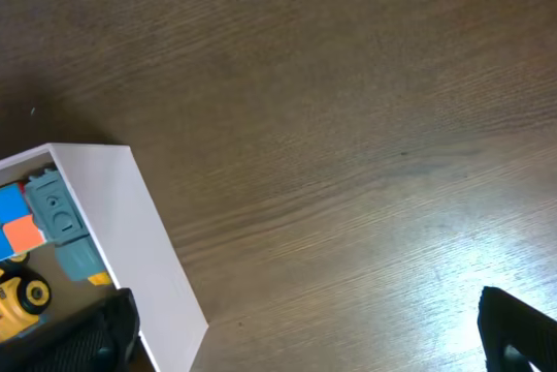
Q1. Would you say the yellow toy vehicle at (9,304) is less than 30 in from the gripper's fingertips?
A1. yes

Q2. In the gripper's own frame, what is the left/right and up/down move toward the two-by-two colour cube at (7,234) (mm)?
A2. left 223 mm and down 68 mm

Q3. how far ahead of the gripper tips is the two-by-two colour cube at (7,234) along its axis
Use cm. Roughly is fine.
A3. 14 cm

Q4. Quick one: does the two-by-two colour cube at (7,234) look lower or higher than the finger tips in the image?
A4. higher

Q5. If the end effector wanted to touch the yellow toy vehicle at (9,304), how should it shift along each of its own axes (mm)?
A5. left 239 mm, down 131 mm and forward 134 mm

